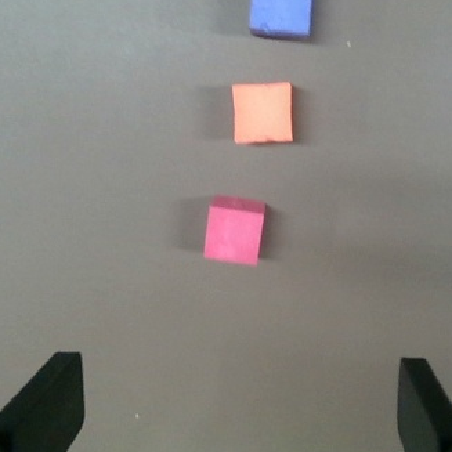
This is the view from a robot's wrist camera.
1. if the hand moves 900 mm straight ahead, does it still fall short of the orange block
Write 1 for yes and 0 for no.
0
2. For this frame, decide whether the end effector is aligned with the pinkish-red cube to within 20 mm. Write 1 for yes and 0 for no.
0
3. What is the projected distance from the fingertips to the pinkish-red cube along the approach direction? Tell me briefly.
422 mm forward.
